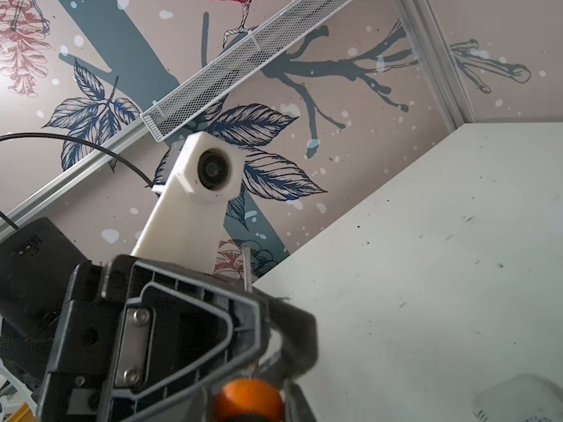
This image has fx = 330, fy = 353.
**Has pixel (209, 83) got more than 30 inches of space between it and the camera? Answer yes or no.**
No.

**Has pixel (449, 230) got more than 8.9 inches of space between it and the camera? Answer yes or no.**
Yes.

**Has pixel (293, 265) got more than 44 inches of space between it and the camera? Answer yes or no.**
No.

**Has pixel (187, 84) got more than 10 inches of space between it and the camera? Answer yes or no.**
Yes.

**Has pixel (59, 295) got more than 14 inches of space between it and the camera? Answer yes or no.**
No.

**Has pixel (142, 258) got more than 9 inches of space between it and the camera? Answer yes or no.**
No.

